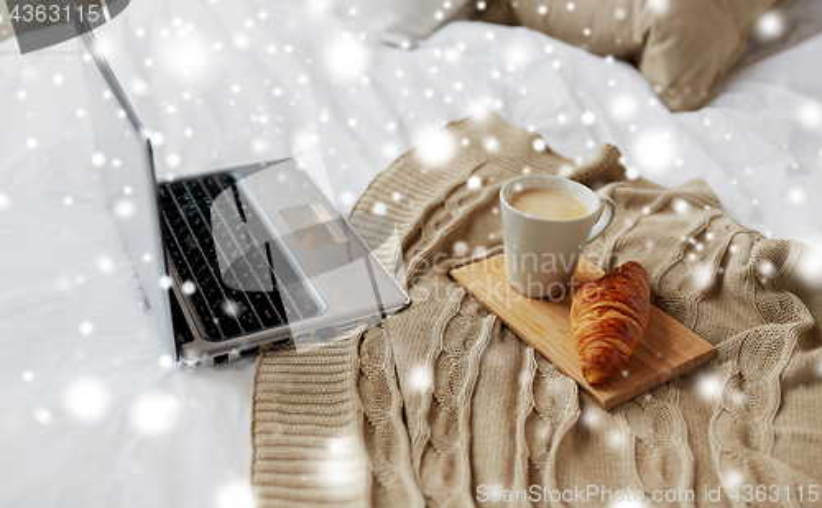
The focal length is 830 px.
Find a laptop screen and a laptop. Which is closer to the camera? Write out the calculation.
Laptop screen: pixel (129, 180), depth ≈ 71.2 cm
Laptop: pixel (234, 240), depth ≈ 84.8 cm
Comparison: 71.2 < 84.8
Answer: laptop screen
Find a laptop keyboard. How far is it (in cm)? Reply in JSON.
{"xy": [239, 275], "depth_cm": 79.6}
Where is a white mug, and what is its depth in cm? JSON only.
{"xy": [548, 237], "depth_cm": 74.4}
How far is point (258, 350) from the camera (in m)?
0.74
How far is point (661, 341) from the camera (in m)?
0.73
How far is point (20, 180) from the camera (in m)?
0.95
